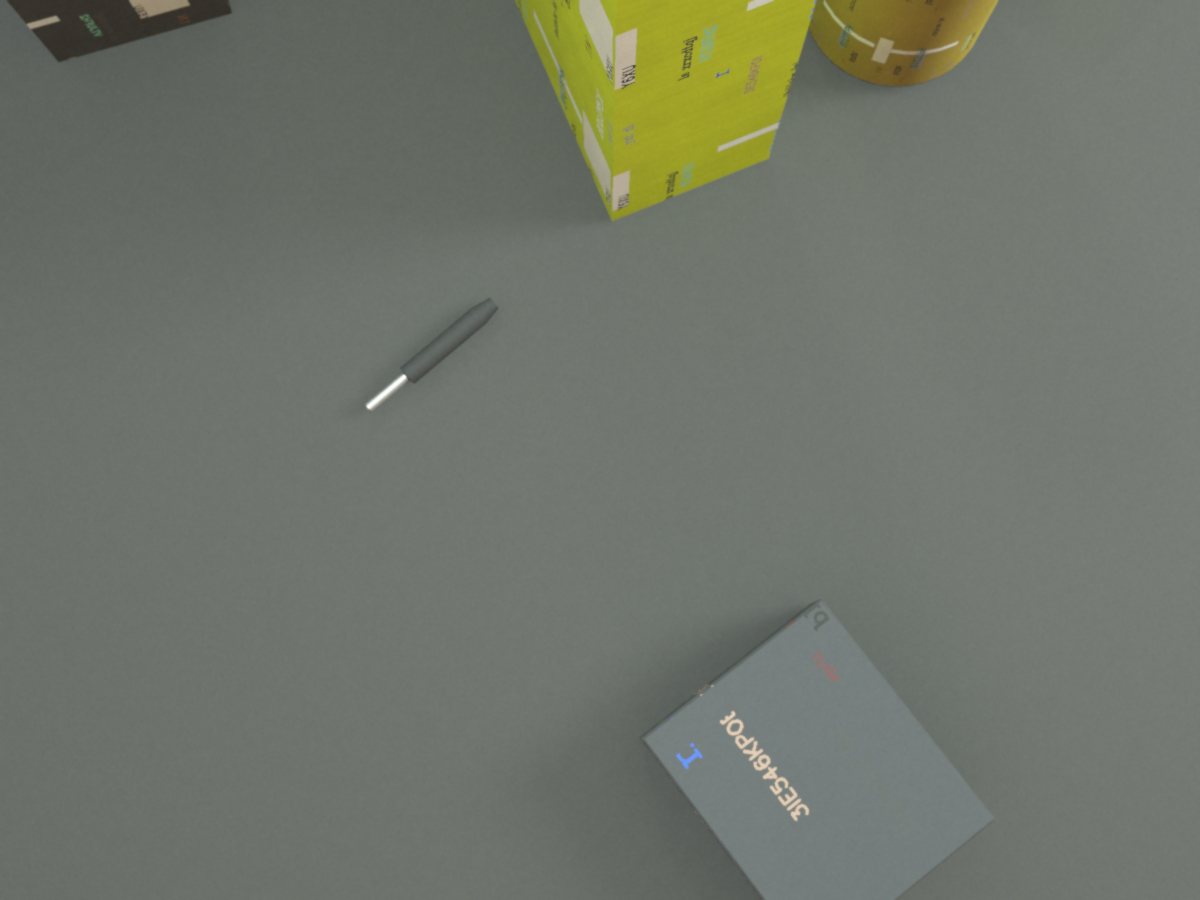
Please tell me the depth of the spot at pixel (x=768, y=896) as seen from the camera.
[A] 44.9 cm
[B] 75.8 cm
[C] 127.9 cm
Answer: A
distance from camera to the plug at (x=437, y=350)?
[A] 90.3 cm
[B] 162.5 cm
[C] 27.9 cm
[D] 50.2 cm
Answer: D
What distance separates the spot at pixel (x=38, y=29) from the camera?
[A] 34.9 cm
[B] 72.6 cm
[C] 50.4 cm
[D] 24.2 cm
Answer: C
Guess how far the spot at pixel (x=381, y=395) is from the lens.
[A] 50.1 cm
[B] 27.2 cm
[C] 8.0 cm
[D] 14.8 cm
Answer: A
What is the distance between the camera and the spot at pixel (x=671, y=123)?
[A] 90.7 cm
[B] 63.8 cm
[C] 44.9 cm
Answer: C
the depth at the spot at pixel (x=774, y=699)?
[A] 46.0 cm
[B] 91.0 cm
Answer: A
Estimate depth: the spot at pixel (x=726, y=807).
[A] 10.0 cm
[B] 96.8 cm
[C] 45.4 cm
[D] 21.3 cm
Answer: C
